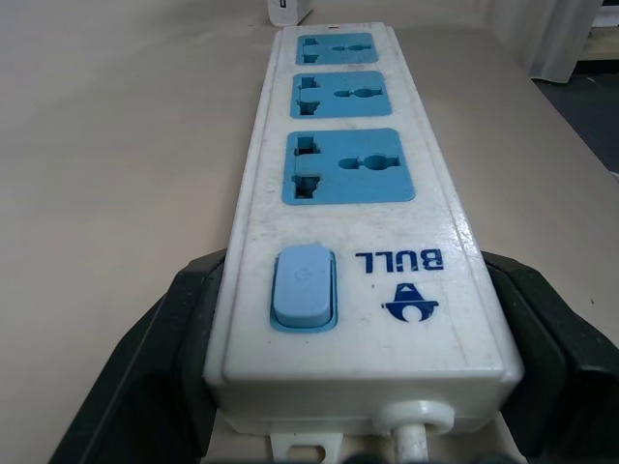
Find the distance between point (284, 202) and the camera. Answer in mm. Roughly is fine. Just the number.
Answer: 92
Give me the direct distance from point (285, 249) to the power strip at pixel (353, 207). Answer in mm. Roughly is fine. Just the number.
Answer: 22
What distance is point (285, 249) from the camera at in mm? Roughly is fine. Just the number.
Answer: 78
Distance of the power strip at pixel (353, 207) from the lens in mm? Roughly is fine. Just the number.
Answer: 90
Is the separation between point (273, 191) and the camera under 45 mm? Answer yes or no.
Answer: No.
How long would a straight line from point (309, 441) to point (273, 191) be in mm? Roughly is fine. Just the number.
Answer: 57
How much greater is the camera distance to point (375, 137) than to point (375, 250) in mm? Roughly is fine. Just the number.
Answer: 29
